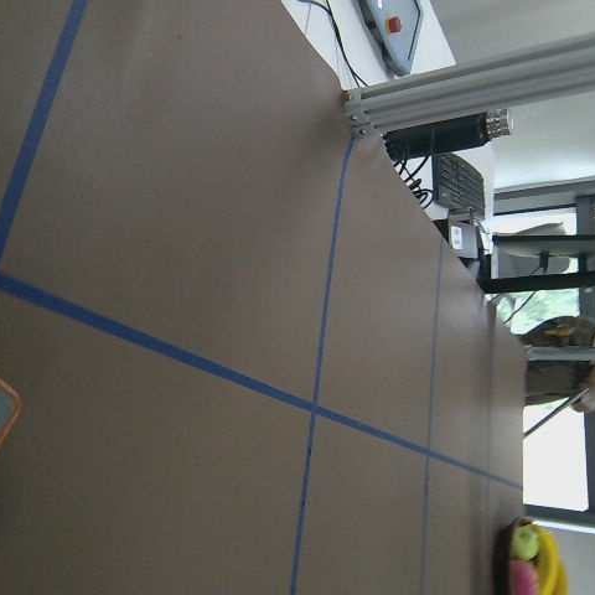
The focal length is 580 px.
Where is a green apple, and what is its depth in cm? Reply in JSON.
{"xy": [526, 538], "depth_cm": 127.5}
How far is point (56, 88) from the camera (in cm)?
38.4
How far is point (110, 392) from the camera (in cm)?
41.3
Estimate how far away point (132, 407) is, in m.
0.428
